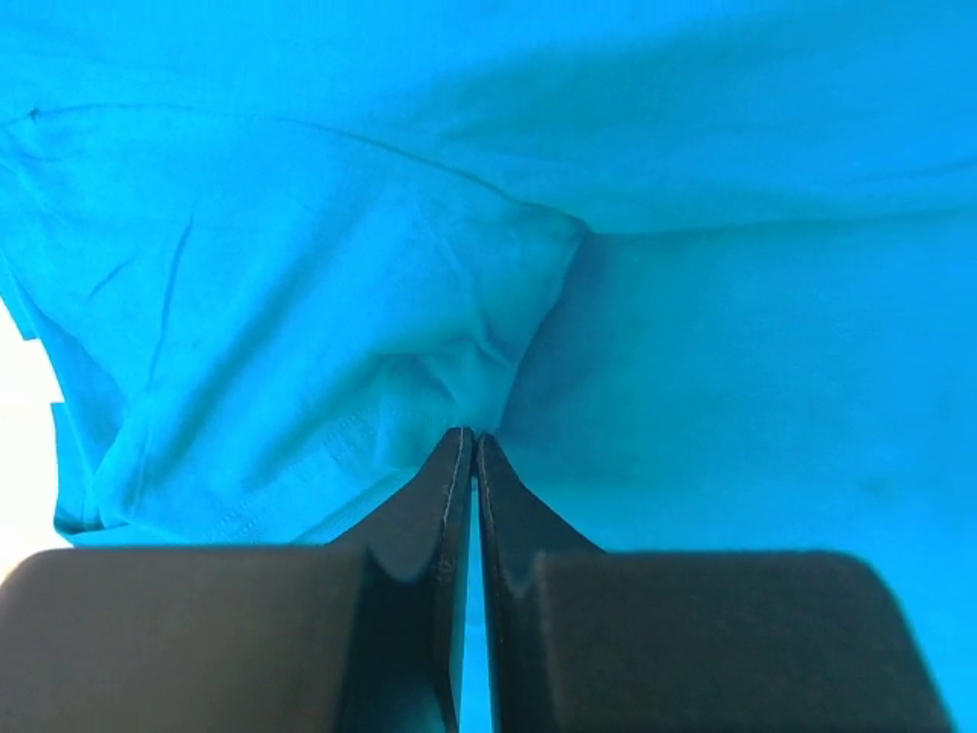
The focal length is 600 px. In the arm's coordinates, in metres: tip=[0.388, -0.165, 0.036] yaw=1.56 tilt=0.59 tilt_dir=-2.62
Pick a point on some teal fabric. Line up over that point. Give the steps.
Teal fabric: pixel (657, 243)
Where the gripper would land: (489, 420)
Offset right in the image: about 0.038 m
Offset up in the image: about 0.049 m
Image right, in the arm's axes = (cos(yaw), sin(yaw)) = (cos(1.56), sin(1.56)) = (0.011, 1.000)
Image up, in the arm's axes = (-sin(yaw), cos(yaw)) = (-1.000, 0.011)
Move = offset right * image right + offset up * image up = 0.038 * (0.011, 1.000) + 0.049 * (-1.000, 0.011) = (-0.049, 0.039) m
Goal = tip + move = (0.388, -0.165) + (-0.049, 0.039) = (0.339, -0.126) m
Distance to move = sqrt((-0.049)^2 + 0.039^2) = 0.063 m
Lined up already (within 0.02 m)? 0.063 >= 0.02, so no
